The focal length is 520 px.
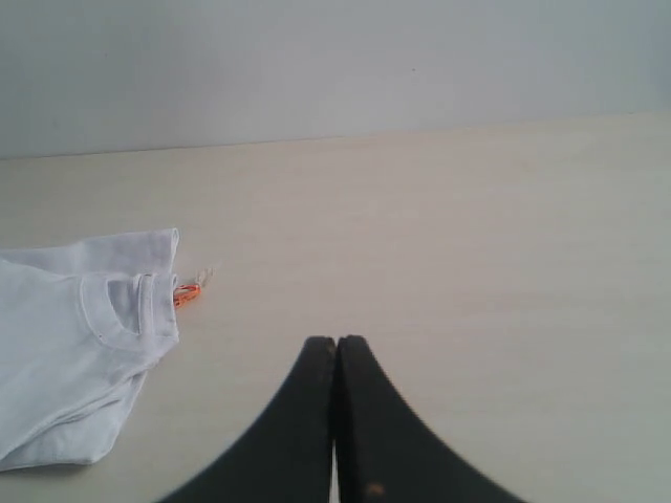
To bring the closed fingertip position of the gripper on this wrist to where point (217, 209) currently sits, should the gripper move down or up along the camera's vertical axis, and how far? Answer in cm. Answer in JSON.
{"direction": "up", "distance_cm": 5.4}

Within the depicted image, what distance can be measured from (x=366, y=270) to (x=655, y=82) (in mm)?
459

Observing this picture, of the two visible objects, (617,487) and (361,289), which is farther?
(361,289)

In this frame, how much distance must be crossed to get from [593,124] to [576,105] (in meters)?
0.032

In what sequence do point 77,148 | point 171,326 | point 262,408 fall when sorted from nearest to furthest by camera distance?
point 262,408, point 171,326, point 77,148

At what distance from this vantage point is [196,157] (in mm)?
638

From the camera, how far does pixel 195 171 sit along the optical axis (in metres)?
0.608

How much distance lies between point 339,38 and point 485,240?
297 mm

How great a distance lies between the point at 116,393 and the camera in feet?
1.106

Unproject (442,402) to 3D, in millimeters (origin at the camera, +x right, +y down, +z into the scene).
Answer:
(66, 105, 316)

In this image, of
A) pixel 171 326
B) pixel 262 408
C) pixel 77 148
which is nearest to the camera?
pixel 262 408

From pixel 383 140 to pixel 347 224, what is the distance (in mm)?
192

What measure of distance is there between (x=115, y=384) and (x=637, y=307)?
14.43 inches

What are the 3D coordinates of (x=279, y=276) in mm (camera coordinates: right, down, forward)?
(-45, 37, 428)

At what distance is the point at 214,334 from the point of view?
14.80 inches

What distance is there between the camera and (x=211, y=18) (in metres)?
0.580

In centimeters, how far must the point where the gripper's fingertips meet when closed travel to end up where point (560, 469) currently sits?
22.0

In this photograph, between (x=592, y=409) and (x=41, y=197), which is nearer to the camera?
(x=592, y=409)

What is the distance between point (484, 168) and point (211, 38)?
13.42 inches

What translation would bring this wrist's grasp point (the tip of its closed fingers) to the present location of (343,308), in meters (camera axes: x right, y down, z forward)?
(0.008, 0.027, 0.271)

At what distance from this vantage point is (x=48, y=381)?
34.6 cm

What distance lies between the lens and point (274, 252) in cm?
45.8

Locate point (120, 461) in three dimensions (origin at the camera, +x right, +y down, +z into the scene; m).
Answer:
(-0.122, 0.131, 0.297)

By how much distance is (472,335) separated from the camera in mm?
361

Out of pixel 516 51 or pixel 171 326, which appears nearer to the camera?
pixel 171 326

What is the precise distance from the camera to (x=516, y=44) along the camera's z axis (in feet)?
1.950

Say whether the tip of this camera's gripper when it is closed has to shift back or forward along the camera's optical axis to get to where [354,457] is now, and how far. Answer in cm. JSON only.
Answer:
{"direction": "back", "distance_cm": 4.7}
